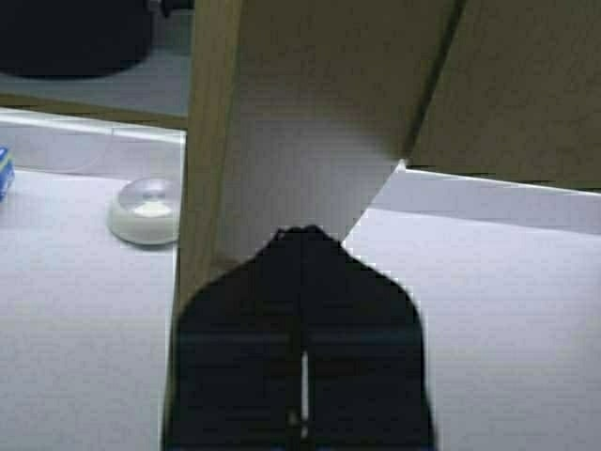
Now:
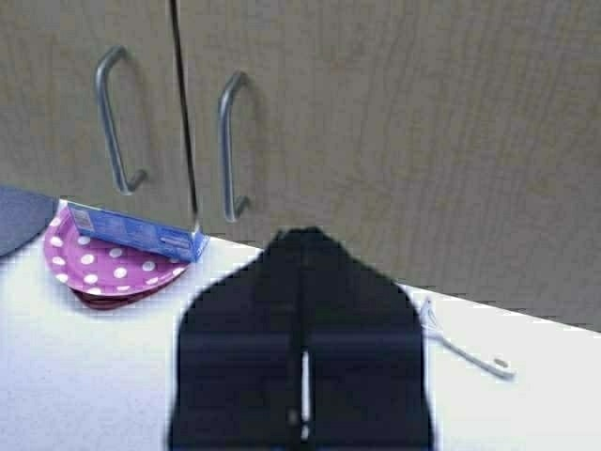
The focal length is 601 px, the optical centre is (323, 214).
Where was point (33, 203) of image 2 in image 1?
out of view
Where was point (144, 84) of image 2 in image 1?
out of view
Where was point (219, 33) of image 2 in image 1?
out of view
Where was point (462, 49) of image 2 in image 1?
out of view
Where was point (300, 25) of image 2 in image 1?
out of view
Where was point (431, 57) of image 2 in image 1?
out of view
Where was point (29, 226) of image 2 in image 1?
out of view
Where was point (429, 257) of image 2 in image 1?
[173, 113]
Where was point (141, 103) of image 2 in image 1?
out of view
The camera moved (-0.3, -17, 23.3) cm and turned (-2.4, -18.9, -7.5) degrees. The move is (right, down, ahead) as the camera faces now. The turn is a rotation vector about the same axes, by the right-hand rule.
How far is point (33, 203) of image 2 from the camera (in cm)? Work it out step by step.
Match in image 1: out of view, so can't triangulate
Depth ~ 84.2 cm
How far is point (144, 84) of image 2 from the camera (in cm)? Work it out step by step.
Match in image 1: out of view, so can't triangulate
Depth ~ 36.7 cm
